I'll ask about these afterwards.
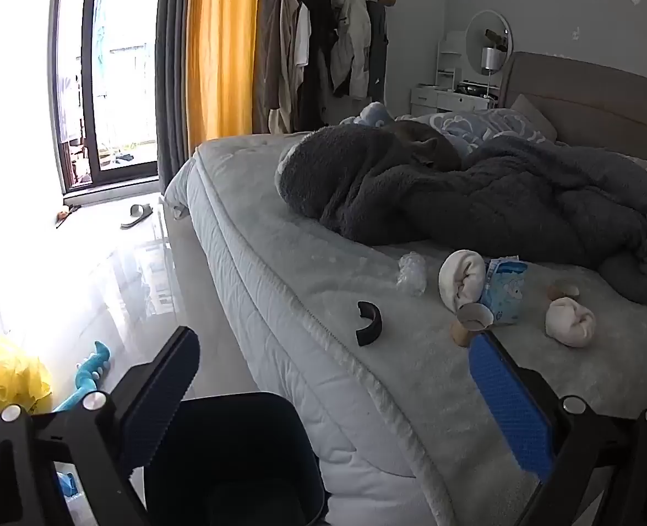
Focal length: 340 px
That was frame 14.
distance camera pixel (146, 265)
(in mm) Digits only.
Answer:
1251
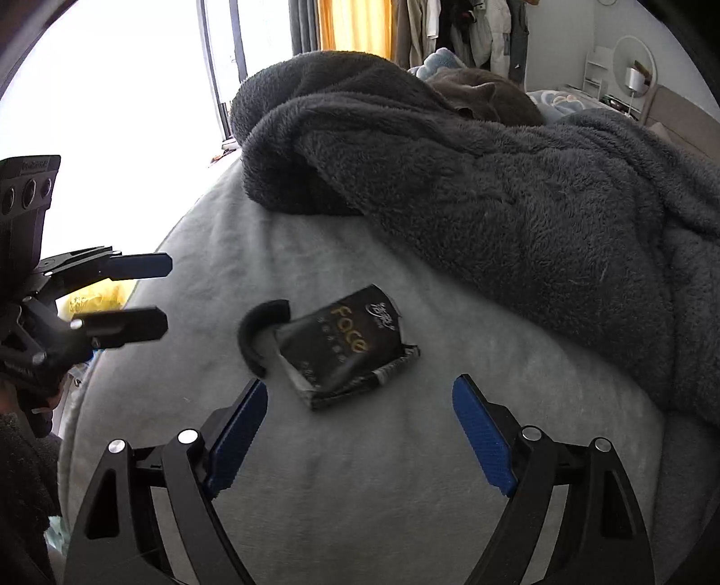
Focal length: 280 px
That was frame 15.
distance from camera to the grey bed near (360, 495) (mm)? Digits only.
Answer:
109
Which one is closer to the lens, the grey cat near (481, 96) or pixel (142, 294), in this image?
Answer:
pixel (142, 294)
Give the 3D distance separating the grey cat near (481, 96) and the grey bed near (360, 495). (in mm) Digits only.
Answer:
465
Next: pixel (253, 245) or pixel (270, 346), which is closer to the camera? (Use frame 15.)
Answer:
pixel (270, 346)
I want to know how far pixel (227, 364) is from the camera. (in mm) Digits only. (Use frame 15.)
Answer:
156
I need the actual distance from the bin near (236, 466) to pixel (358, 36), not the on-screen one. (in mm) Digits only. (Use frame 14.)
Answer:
2214
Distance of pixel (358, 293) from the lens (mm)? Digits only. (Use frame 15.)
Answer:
175
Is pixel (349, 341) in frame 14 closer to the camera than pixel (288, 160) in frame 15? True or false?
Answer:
False.
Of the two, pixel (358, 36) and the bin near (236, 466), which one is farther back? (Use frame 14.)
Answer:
pixel (358, 36)
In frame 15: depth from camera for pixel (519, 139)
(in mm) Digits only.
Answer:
199
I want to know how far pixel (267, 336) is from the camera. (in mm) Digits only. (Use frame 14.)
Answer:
460
